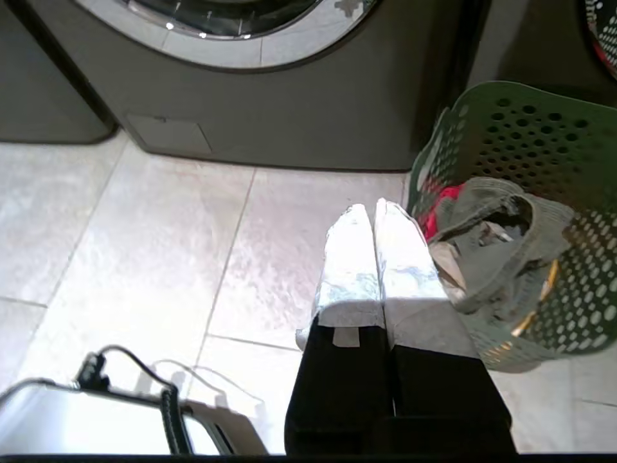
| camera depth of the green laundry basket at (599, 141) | 61.4 cm |
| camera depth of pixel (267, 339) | 78.3 cm |
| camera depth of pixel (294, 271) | 83.6 cm |
